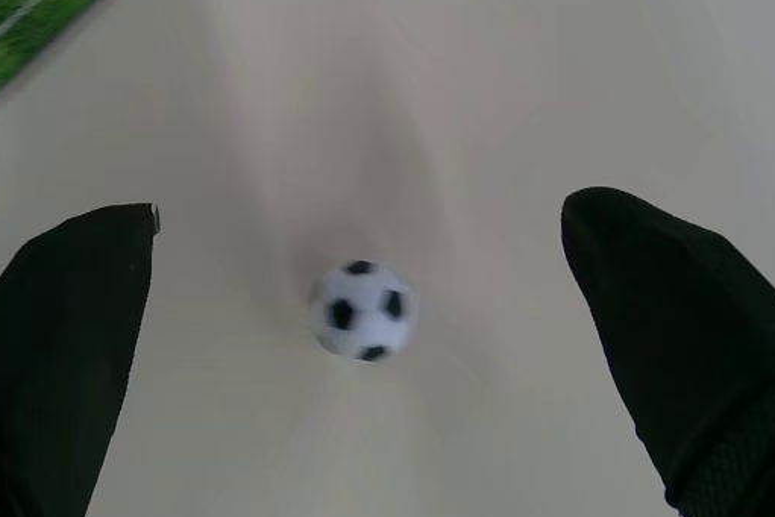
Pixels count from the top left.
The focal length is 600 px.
The z-distance from the camera to the soccer ball is 12 cm.
From the image, the width of the soccer ball is estimated at 2 cm.
